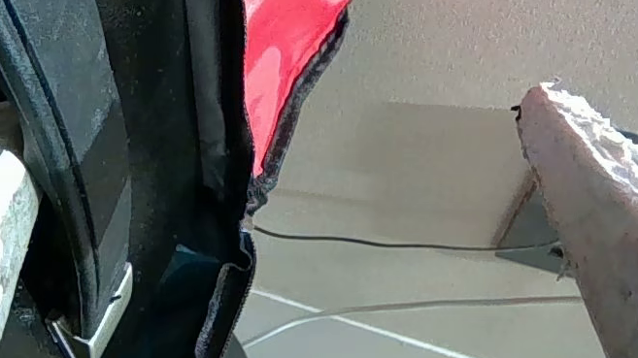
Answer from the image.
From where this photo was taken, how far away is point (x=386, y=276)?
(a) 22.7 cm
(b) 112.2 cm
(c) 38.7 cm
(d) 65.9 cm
(d)

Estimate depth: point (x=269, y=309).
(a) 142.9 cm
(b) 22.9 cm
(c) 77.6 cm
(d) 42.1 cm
(c)

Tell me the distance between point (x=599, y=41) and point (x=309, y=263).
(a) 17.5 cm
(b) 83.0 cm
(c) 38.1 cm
(c)

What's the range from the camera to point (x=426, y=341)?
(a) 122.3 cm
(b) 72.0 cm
(b)

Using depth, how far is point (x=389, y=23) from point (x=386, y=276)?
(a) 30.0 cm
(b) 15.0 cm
(a)

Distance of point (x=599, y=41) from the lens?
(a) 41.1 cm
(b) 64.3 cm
(a)

